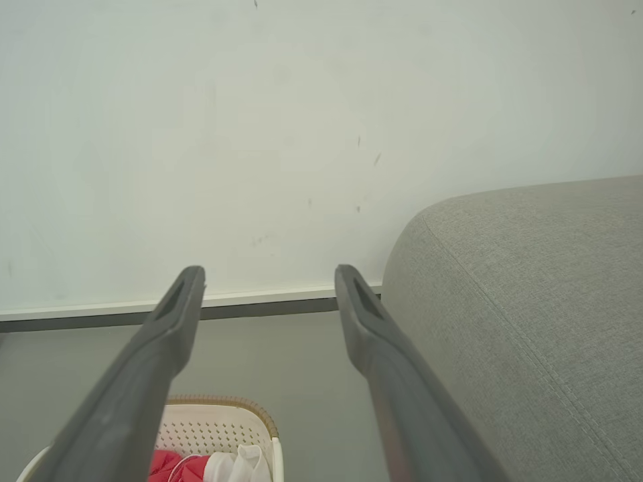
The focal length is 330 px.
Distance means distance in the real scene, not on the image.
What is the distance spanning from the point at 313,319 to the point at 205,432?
13.46 inches

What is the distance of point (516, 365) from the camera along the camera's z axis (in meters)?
0.27

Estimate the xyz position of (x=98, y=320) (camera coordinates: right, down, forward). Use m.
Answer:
(-0.527, 0.186, 0.697)

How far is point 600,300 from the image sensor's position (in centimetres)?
26.8

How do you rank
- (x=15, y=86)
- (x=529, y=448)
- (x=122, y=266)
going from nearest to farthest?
(x=529, y=448) < (x=15, y=86) < (x=122, y=266)

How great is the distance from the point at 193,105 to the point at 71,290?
19.73 inches

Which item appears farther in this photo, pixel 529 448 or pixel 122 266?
pixel 122 266

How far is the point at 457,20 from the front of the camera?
502 millimetres

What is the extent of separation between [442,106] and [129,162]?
53.1 cm

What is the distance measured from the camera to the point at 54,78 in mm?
473

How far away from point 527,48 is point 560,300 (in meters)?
0.43

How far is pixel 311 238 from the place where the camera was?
2.128 feet

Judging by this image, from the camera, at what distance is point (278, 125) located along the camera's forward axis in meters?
0.54

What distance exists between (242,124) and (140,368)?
52.9cm

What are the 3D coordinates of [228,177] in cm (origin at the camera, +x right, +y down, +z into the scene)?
(-16.6, -11.3, 57.6)

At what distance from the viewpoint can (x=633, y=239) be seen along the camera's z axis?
321 millimetres

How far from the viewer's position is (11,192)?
0.54 metres

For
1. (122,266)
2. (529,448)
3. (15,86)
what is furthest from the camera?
(122,266)

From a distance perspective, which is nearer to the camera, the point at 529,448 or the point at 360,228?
the point at 529,448

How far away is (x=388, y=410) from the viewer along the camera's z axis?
0.218 feet

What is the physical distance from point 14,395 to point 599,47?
1.19 metres

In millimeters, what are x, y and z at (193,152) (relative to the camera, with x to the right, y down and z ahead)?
(-219, -152, 550)

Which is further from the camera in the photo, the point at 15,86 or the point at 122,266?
the point at 122,266
